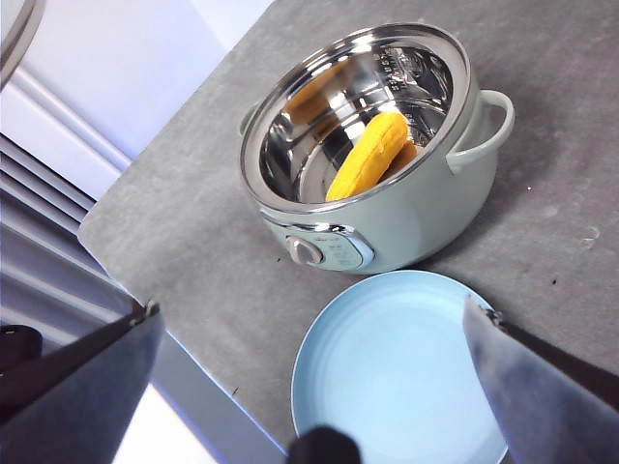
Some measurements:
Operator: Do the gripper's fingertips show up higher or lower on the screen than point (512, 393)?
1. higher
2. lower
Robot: 1
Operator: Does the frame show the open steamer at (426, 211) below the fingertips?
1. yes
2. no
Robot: 2
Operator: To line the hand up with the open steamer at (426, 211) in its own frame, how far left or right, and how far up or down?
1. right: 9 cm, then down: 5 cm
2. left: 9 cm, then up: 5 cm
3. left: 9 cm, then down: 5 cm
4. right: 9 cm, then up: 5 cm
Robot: 1
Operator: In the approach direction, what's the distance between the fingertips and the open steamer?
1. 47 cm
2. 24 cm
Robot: 2
